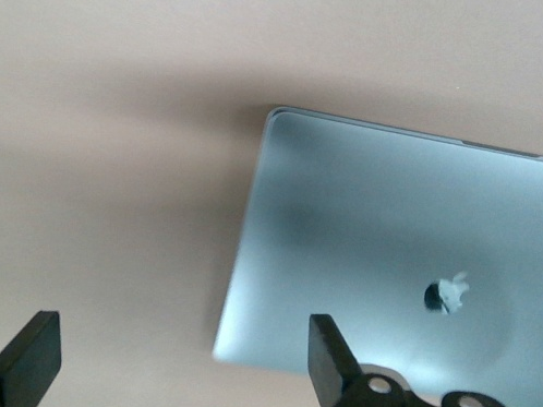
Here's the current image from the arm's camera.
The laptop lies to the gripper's right.
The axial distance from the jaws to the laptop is 13.3cm.
